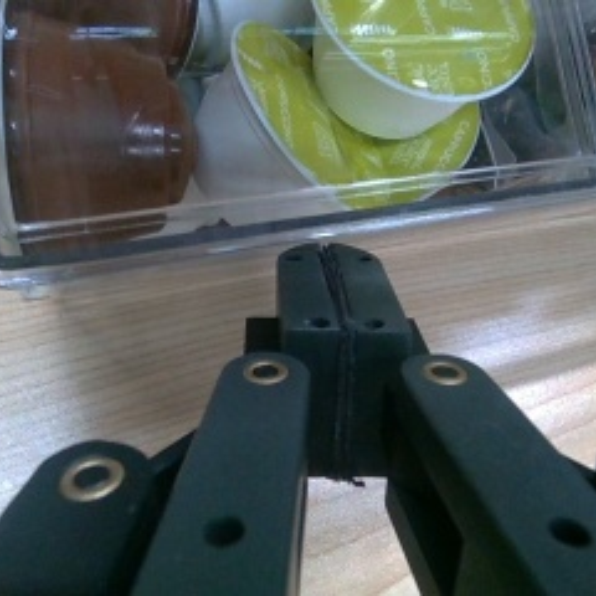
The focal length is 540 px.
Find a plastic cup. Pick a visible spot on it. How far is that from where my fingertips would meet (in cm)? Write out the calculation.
Where the fingertips would meet: pixel (337, 329), depth ≈ 11.2 cm
Plastic cup: pixel (413, 58), depth ≈ 10.9 cm
Ahead = object depth − fingertip depth = 10.9 − 11.2 = -0.3 cm
Right of the fingertips ≈ 1.5 cm
Down from the fingertips ≈ -5.5 cm
Straight-line distance = √(ahead² + right² + down²) = √((-0.3)² + 1.5² + (-5.5)²) = 5.7 cm
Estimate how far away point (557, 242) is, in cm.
22.2
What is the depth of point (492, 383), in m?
0.076
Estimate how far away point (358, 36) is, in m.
0.108
